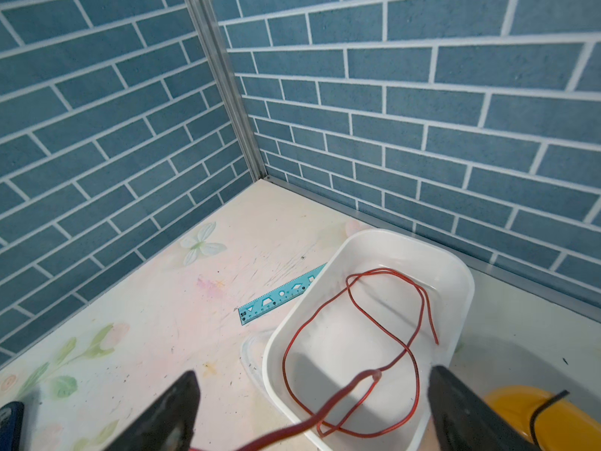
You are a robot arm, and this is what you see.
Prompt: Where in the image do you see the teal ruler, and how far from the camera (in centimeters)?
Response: (279, 297), 39.6 cm

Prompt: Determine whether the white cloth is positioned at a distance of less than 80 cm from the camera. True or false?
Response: white cloth not visible

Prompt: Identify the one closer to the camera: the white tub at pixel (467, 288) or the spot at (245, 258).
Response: the white tub at pixel (467, 288)

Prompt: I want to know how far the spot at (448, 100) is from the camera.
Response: about 29.9 cm

